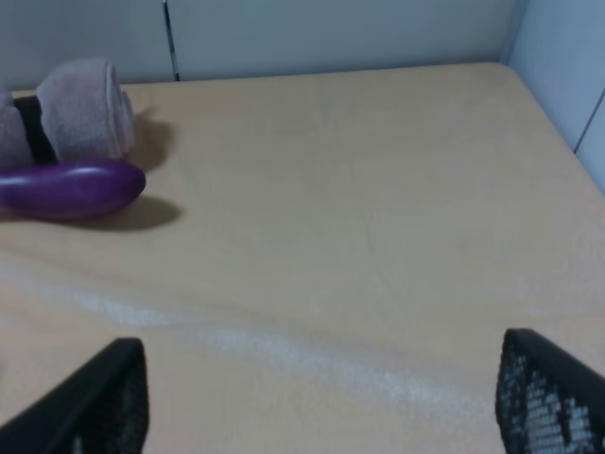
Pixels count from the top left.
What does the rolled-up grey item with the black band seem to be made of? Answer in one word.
Fabric
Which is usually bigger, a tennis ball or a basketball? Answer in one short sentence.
A basketball is bigger than a tennis ball.
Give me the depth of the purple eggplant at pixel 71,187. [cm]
48.1 cm
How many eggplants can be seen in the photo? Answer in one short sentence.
There is one eggplant in the photo.
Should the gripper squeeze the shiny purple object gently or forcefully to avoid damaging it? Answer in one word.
Gently
